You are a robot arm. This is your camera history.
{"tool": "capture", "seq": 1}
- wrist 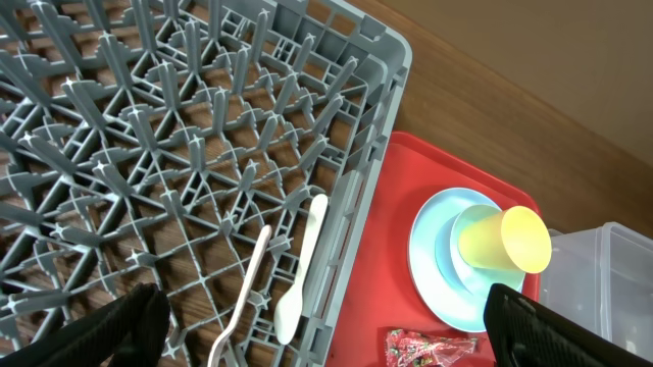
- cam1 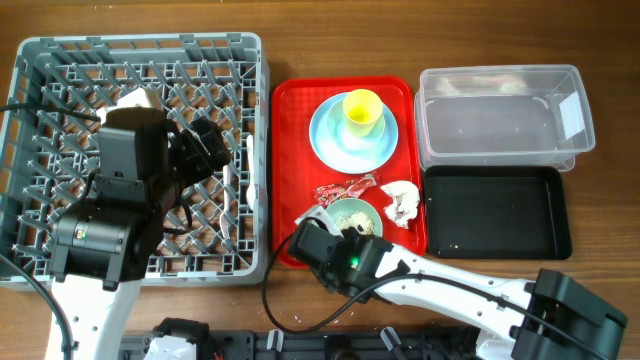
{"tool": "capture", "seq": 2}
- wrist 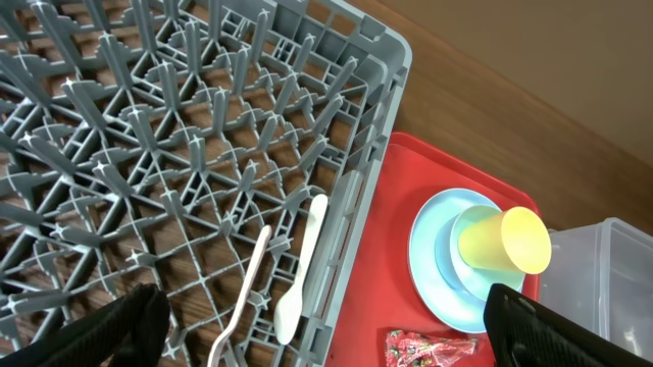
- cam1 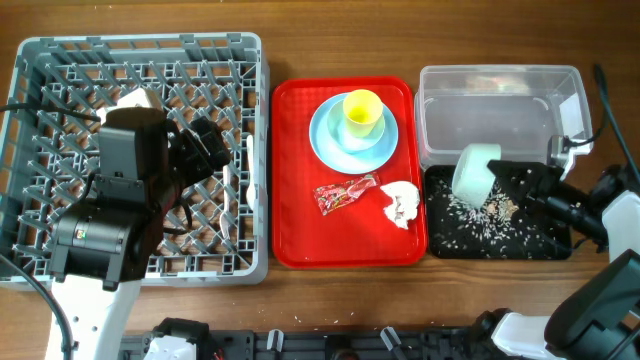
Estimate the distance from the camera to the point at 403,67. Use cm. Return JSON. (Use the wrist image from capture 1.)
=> {"estimate_cm": 37.1}
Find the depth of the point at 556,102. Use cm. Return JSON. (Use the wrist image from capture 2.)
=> {"estimate_cm": 58.6}
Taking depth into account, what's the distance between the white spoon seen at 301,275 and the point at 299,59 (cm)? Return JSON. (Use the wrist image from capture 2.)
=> {"estimate_cm": 25.6}
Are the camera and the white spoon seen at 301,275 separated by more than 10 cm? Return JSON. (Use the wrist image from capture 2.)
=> {"estimate": true}
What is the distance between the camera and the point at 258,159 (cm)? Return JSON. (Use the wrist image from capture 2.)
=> {"estimate_cm": 38.3}
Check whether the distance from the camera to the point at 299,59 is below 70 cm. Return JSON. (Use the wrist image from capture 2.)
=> {"estimate": true}
